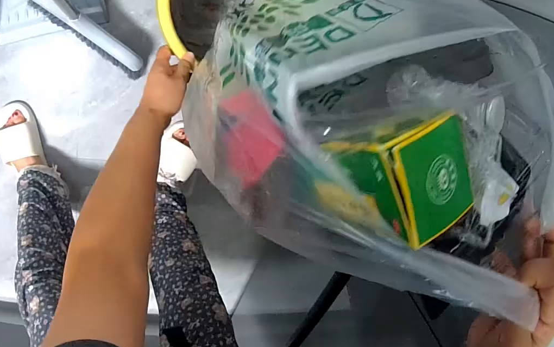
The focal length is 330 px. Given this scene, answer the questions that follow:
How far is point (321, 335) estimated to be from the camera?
2.224 feet

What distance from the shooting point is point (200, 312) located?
20.36 inches

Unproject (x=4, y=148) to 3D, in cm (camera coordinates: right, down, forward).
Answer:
(-63.5, -7.7, 59.8)

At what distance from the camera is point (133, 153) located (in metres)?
0.32

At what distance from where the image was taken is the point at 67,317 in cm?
19.2

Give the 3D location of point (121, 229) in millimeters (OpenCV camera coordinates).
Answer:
(-137, 50, 271)

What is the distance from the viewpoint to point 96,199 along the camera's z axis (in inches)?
10.92

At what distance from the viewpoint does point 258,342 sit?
878 mm

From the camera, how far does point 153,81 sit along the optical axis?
1.295ft

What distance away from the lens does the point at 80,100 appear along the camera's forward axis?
2.198 ft

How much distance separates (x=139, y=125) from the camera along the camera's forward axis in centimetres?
35.2
